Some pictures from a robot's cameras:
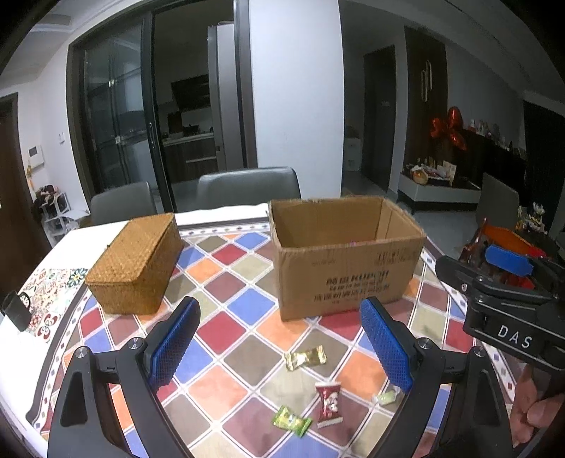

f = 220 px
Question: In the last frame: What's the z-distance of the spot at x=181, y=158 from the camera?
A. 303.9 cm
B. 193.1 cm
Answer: A

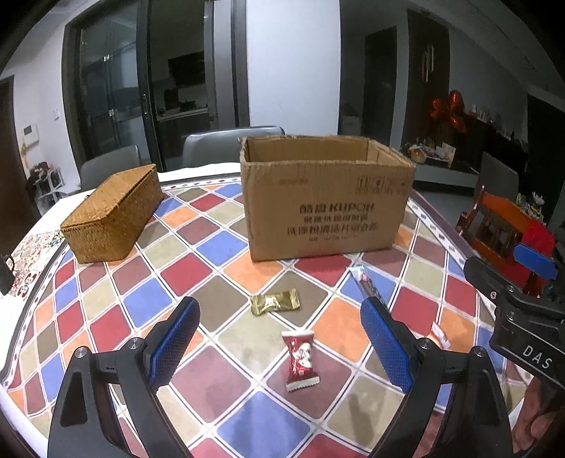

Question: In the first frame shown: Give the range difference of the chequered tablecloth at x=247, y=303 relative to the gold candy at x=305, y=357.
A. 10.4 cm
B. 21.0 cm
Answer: A

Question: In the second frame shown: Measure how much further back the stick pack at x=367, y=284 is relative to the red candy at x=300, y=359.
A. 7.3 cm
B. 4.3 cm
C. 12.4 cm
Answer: A

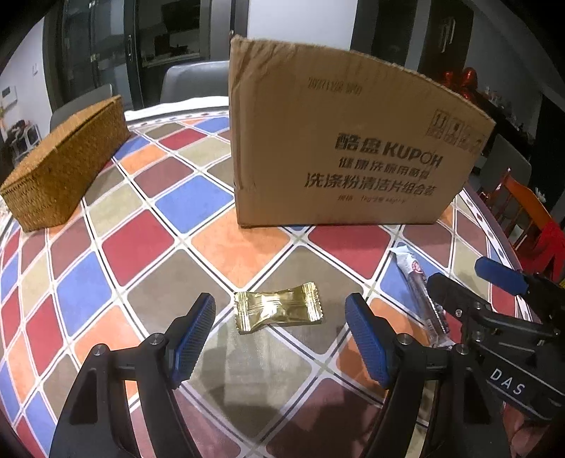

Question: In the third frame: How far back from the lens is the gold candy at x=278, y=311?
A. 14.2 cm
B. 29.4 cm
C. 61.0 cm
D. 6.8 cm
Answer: A

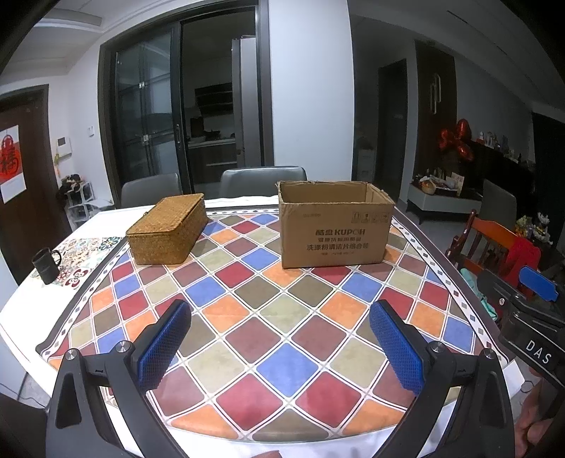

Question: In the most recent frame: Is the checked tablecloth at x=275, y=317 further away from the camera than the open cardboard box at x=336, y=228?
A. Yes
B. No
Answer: B

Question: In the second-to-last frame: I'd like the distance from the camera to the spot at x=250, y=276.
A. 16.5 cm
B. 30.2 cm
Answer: A

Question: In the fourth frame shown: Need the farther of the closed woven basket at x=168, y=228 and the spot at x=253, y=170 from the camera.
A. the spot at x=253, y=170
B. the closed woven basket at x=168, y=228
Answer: A

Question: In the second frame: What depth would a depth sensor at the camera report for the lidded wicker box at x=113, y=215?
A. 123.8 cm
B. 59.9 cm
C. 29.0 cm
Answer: C

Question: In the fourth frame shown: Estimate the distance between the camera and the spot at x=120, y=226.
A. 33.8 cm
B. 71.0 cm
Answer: B

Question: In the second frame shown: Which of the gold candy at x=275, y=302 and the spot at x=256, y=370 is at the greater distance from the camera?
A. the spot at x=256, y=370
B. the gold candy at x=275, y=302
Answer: B

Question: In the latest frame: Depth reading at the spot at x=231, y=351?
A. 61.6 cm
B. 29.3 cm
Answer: B

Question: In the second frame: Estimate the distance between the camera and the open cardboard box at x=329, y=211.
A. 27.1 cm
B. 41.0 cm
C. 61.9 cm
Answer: A

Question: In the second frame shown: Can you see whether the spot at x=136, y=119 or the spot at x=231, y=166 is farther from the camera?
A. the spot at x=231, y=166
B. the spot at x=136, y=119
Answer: B

